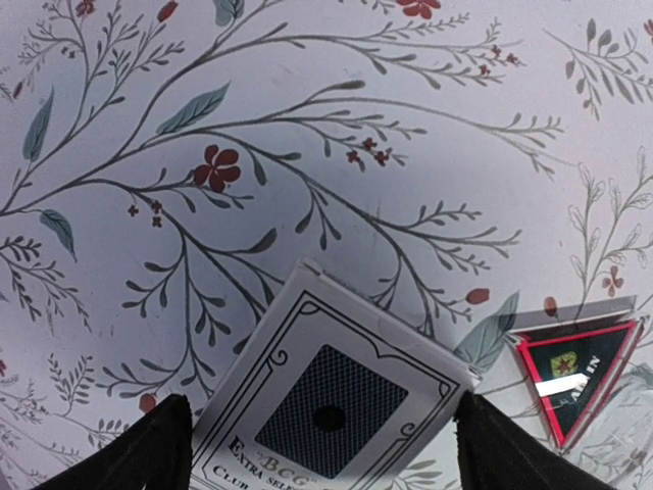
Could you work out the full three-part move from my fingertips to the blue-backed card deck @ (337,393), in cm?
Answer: 0.4 to the right; 0.1 up; 0.8 forward
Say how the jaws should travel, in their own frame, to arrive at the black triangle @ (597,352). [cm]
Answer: 10.5 to the right; 0.5 up; 1.0 forward
